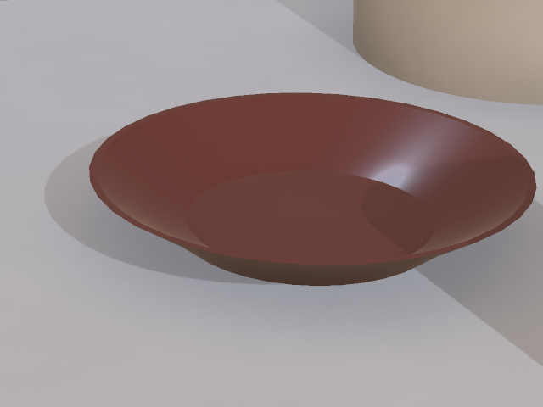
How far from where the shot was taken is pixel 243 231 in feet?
2.312

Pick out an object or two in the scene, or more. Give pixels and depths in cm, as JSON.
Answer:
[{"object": "plate", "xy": [312, 184], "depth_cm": 74.7}]

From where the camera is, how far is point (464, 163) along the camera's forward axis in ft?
2.430

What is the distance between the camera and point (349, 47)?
2.999 ft

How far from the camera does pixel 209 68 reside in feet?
2.892

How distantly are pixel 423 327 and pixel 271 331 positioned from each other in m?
0.052

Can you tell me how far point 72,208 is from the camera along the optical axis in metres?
0.730

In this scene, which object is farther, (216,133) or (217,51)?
(217,51)

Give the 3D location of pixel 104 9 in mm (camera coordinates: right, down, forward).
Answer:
(-84, -98, 958)

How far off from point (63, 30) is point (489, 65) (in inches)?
8.50

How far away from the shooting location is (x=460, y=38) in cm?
84.4

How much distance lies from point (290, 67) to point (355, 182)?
0.148 meters

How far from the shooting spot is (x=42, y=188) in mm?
747

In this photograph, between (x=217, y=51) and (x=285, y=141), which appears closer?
(x=285, y=141)

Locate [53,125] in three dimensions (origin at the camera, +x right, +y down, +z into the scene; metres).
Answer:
(-0.092, -0.033, 0.809)

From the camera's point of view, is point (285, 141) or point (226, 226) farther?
point (285, 141)

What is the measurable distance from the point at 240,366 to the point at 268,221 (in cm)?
10.7

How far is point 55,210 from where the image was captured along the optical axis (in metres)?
0.728
